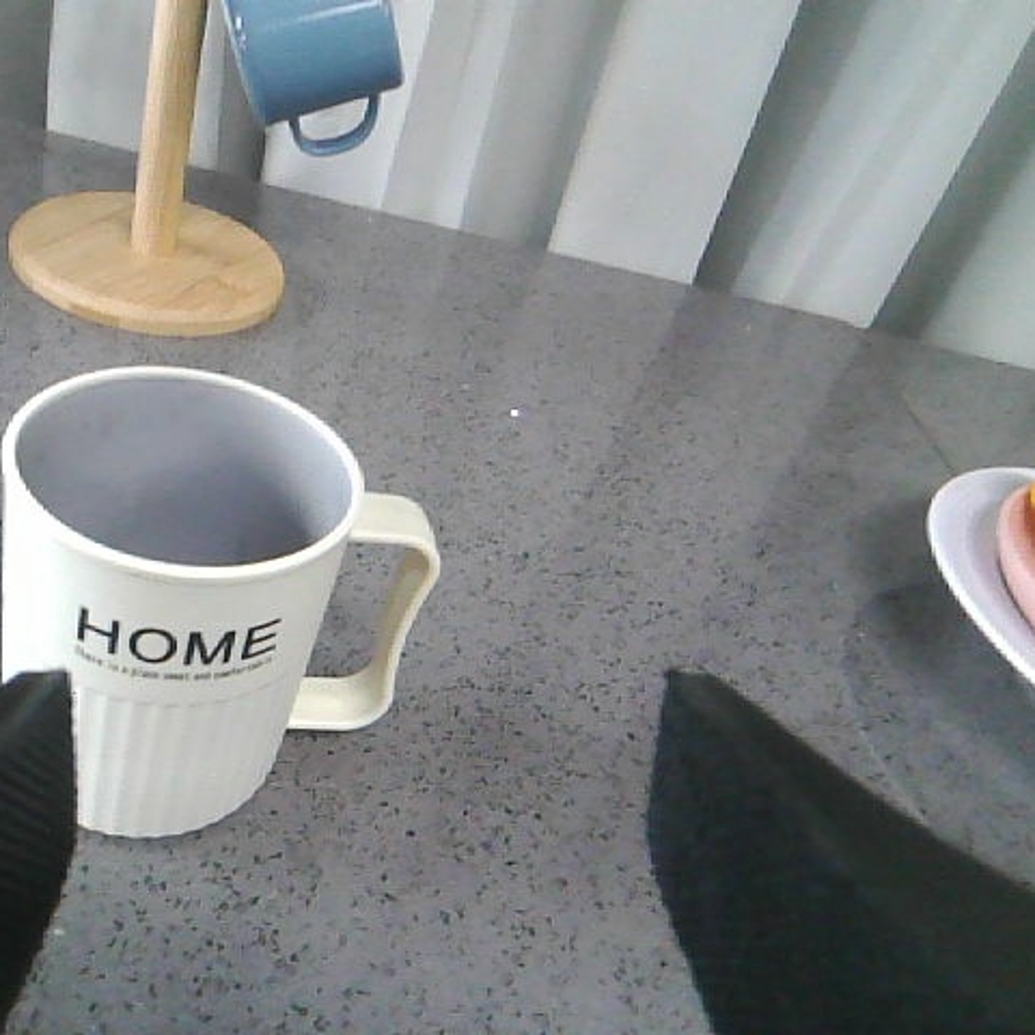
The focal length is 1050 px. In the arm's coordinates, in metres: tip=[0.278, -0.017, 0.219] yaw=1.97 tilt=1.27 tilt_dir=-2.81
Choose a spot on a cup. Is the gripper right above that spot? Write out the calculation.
Cup: pixel (180, 626)
Going straight down, the gripper lands: below the image
Gap right in the image ≈ -0.030 m
Gap up in the image ≈ 0.086 m
Image right, in the arm's axes = (cos(yaw), sin(yaw)) = (cos(1.97), sin(1.97)) = (-0.389, 0.921)
Image up, in the arm's axes = (-sin(yaw), cos(yaw)) = (-0.921, -0.389)
Move = gap right × image right + gap up × image up = -0.030 × (-0.389, 0.921) + 0.086 × (-0.921, -0.389) = (-0.068, -0.061) m
Target = tip + move = (0.278, -0.017) + (-0.068, -0.061) = (0.210, -0.078) m
Distance to move = √((-0.068)² + (-0.061)²) = 0.091 m
Lined up (within 0.02 m)? 0.091 ≥ 0.02, so no
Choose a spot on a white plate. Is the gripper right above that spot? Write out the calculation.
White plate: pixel (986, 561)
Going straight down, the gripper lands: below the image
Gap right in the image ≈ 0.269 m
Gap up in the image ≈ 0.233 m
Image right, in the arm's axes = (cos(yaw), sin(yaw)) = (cos(1.97), sin(1.97)) = (-0.389, 0.921)
Image up, in the arm's axes = (-sin(yaw), cos(yaw)) = (-0.921, -0.389)
Move = gap right × image right + gap up × image up = 0.269 × (-0.389, 0.921) + 0.233 × (-0.921, -0.389) = (-0.319, 0.157) m
Target = tip + move = (0.278, -0.017) + (-0.319, 0.157) = (-0.041, 0.140) m
Distance to move = √((-0.319)² + 0.157²) = 0.356 m
Lined up (within 0.02 m)? 0.356 ≥ 0.02, so no
